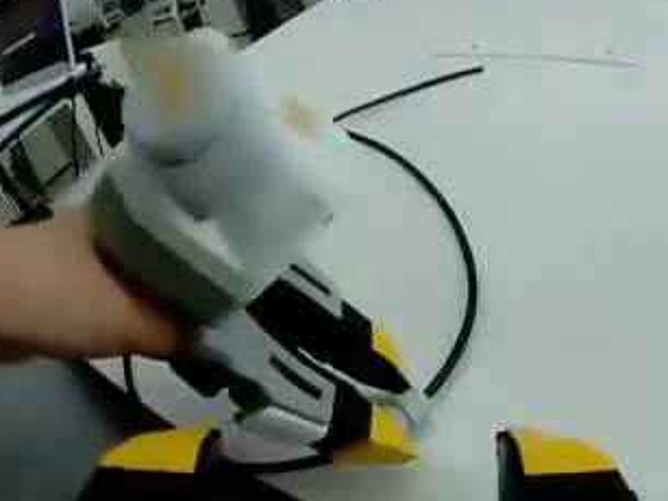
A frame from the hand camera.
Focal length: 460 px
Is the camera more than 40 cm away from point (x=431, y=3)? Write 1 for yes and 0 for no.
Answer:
1
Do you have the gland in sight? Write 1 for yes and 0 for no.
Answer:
1
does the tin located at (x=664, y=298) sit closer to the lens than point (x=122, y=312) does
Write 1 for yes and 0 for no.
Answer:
I'd need a view that shows the tin, and this one doesn't.
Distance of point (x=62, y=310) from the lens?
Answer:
13.0 cm
